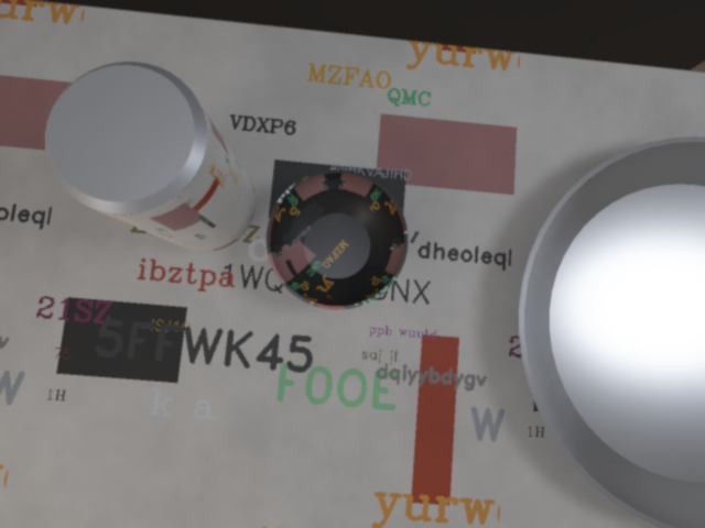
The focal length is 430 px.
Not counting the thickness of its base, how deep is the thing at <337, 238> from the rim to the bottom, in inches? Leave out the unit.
1
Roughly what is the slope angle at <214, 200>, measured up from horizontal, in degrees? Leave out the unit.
90
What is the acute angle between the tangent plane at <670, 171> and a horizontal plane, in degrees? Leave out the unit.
33
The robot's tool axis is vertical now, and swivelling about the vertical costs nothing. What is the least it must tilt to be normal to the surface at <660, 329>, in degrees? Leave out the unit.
0
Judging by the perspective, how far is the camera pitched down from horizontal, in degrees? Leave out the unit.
83
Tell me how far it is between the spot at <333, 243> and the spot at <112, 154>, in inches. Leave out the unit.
6
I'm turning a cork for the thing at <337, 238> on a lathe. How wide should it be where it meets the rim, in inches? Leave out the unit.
3
